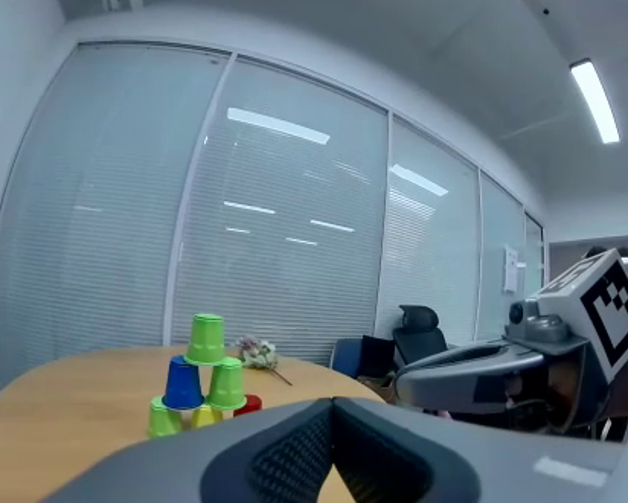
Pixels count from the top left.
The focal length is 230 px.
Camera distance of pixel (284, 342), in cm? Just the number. 109
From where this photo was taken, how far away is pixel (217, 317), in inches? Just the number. 14
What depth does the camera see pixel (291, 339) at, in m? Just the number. 1.11
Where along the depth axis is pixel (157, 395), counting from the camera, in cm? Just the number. 44
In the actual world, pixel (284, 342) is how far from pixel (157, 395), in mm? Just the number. 705
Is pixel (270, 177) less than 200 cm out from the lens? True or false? True.
